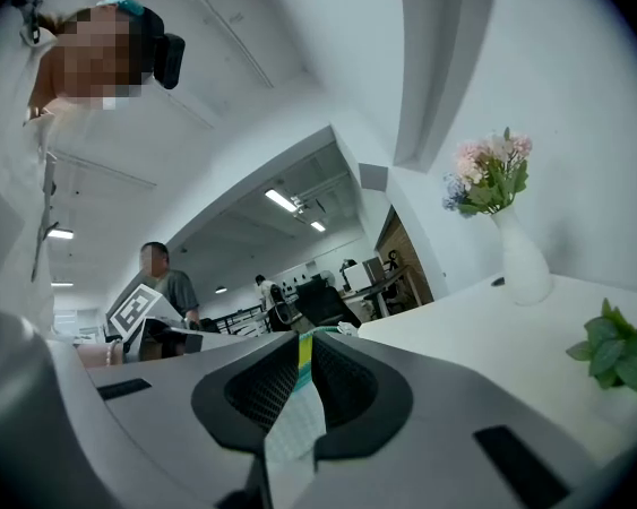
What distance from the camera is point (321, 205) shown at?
441.4cm

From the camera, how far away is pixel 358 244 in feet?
14.566

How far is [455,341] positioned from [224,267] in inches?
213.51

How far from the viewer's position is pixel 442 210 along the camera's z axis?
86.8cm

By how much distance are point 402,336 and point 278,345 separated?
1.503 feet

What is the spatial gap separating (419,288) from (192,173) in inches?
141.88

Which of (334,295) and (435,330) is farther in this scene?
(334,295)

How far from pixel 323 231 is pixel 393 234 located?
218.3 centimetres

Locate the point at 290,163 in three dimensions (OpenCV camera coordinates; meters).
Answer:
(-0.268, -0.883, 1.507)

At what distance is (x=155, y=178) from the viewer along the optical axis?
6.370 feet

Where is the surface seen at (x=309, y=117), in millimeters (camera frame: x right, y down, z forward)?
(-69, -1244, 1279)

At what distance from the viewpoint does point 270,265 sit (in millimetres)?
4897

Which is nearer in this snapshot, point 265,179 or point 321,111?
point 321,111

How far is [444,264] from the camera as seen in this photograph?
86.7 cm

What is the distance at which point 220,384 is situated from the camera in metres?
0.048

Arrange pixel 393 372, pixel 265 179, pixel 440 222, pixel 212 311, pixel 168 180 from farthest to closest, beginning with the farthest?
pixel 212 311
pixel 168 180
pixel 265 179
pixel 440 222
pixel 393 372

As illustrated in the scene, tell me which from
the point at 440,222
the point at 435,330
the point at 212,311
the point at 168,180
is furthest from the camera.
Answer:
the point at 212,311

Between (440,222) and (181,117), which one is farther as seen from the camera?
(181,117)

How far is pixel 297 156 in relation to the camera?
1448 mm

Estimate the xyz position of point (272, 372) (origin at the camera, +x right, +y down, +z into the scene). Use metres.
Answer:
(-0.024, 0.062, 0.078)

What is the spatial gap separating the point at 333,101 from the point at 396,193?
104.9cm

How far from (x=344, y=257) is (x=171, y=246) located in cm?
376.4

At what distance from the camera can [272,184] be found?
3.143m
